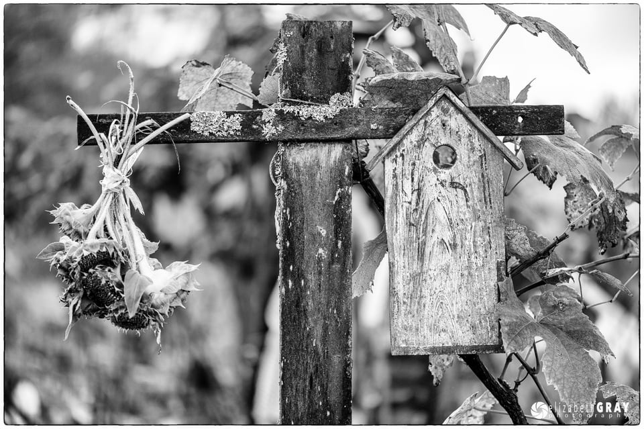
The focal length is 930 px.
[request] From where this photo was taken, how far away is the dried sunflower bundle (centimeters)? Tell me briefly.
[reply] I'd say 110 cm.
[request] The dried sunflower bundle near 116,238 and the vine leaf near 557,341: distance (centimeters)? Tell me briefly.
[reply] roughly 55 cm
[request] Give me the depth of the wooden cross. Measure in centimeters. Tell me briefly.
[reply] Roughly 114 cm from the viewpoint.
